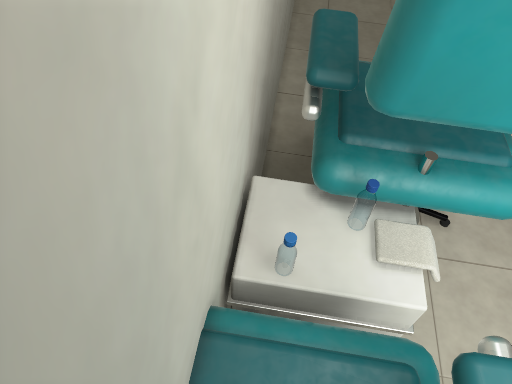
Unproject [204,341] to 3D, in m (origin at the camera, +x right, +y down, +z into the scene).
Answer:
(-0.096, 0.279, 0.749)

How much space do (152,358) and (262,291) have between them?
25.89 inches

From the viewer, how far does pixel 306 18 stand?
3.60 meters

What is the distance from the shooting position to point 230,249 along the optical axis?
1.11 meters

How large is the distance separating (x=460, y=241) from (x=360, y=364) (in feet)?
5.55

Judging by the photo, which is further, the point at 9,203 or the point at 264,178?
the point at 264,178

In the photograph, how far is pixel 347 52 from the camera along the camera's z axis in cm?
107.2

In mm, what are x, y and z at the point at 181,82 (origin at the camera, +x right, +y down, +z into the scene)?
(-68, -100, 365)

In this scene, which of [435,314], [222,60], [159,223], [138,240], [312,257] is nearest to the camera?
[138,240]

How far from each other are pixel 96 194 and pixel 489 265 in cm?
229.7

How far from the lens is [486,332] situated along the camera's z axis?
185.3 centimetres

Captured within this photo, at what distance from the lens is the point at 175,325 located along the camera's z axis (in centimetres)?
50.9

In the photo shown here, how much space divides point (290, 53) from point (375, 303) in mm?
2617

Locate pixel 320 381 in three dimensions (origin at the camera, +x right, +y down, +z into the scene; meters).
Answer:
(0.115, 0.338, 0.717)

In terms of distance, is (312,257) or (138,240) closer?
(138,240)

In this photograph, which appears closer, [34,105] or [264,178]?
[34,105]

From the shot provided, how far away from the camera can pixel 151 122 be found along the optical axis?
301mm

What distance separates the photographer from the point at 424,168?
107.5 cm

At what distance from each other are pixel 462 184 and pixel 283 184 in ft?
1.62

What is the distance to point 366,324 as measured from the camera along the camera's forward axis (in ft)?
3.60

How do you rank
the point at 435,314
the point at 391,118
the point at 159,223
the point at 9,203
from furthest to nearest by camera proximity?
1. the point at 435,314
2. the point at 391,118
3. the point at 159,223
4. the point at 9,203

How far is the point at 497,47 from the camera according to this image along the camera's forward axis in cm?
64.3

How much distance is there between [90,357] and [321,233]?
3.002ft
